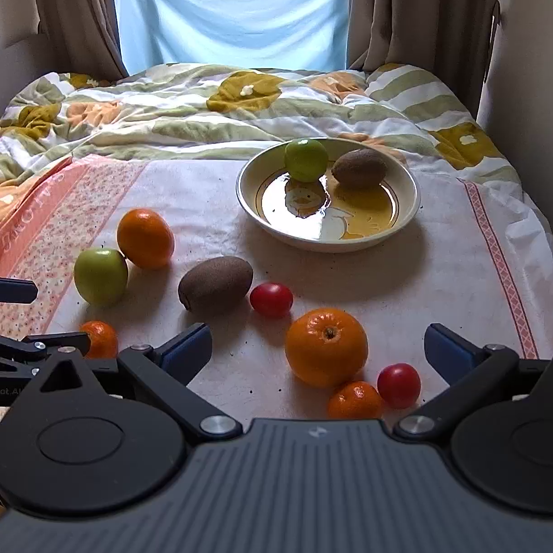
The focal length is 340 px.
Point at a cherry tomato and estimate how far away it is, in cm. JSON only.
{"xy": [271, 299], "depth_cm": 26.8}
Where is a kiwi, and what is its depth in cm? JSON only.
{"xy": [215, 285], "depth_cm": 26.0}
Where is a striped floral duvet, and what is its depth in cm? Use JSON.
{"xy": [229, 103], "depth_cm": 97.4}
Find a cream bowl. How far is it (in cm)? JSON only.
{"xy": [407, 221], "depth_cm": 31.9}
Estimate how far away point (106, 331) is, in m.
0.229
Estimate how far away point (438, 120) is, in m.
0.977
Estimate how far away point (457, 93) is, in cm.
132.0
